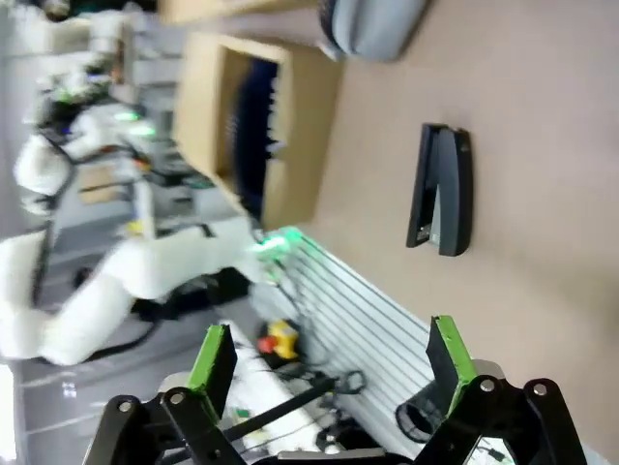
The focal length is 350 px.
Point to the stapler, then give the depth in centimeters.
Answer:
(443, 190), 28.8 centimeters

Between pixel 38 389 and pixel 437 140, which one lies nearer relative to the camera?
pixel 437 140

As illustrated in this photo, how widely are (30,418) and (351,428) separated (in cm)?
321.9

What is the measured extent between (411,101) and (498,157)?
10.8cm

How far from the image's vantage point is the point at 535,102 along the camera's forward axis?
22.0 cm

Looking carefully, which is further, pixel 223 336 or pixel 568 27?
pixel 568 27

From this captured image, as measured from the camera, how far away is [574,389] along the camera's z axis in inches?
9.11

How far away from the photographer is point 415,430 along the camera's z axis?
49.8cm

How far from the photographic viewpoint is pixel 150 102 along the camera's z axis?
188.8 cm

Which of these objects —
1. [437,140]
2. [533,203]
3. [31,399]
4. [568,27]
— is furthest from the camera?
[31,399]

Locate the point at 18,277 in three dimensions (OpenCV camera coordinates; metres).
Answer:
(-0.641, 0.080, 0.584)

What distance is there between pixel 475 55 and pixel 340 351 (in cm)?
66.9

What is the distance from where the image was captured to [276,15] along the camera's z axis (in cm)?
46.8

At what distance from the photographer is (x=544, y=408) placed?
0.250 feet

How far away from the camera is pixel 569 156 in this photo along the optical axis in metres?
0.209

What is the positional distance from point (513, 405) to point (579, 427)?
0.274 meters

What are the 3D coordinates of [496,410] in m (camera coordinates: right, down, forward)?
(0.054, 0.049, 0.083)

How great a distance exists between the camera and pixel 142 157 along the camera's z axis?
78.10 inches
